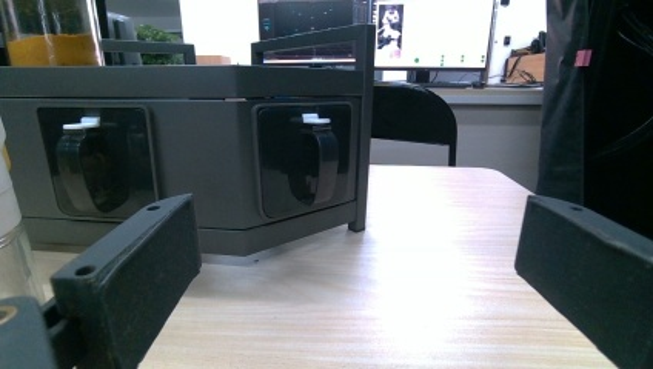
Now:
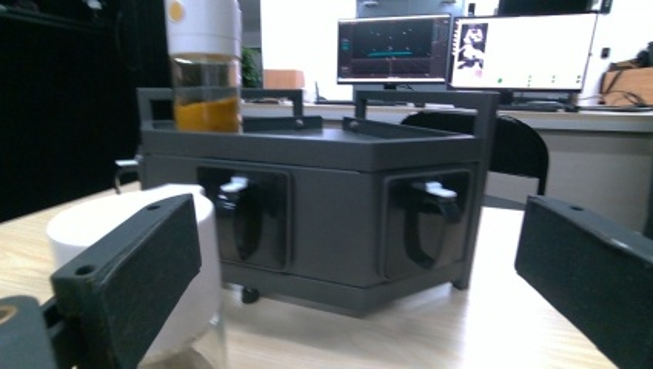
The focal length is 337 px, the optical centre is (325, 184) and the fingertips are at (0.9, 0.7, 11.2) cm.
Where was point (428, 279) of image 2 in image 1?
[318, 220]
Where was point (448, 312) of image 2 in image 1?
[341, 252]
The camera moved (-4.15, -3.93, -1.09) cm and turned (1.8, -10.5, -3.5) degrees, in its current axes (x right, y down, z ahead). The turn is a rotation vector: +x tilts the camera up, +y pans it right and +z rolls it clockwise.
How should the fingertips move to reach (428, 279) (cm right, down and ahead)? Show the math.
Same point in image 1: (318, 220)
Lens distortion: small
Corrected for the turn = (318, 220) rotated by (-1.8, 10.5, 3.5) degrees = (378, 233)
Parallax in x = 378 - 428 = -50 px
Pixels from centre = 378 - 325 = 53 px
Depth = (focal length * move right - pixels from centre * move ahead) / parallax = (337 * (-4.15) - 53 * (-1.09)) / (-50) = (-1398.55 - (-57.77)) / (-50) = -1340.78 / (-50) = 26.8 cm
Right of the camera = (x - centre x) * depth / focal length = (428 - 325) * 26.8 / 337 = 8.2 cm
Down from the camera = (y - centre y) * depth / focal length = (279 - 184) * 26.8 / 337 = 7.6 cm
From the fingertips = (right, down, depth) - fingertips = (8.2, 7.6, 26.8) - (0.9, 0.7, 11.2) = (7.3, 6.9, 15.6) cm
Would the fingertips close on that exact spot? no
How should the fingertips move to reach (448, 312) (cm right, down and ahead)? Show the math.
Same point in image 1: (341, 252)
Lens distortion: small
Corrected for the turn = (341, 252) rotated by (-1.8, 10.5, 3.5) degrees = (400, 268)
Parallax in x = 400 - 448 = -48 px
Pixels from centre = 400 - 325 = 75 px
Depth = (focal length * move right - pixels from centre * move ahead) / parallax = (337 * (-4.15) - 75 * (-1.09)) / (-48) = (-1398.55 - (-81.75)) / (-48) = -1316.8 / (-48) = 27.4 cm
Right of the camera: about 10.1 cm
Down from the camera: about 10.6 cm
From the fingertips = (right, down, depth) - fingertips = (10.1, 10.6, 27.4) - (0.9, 0.7, 11.2) = (9.2, 9.9, 16.2) cm
Would the fingertips close on that exact spot? no
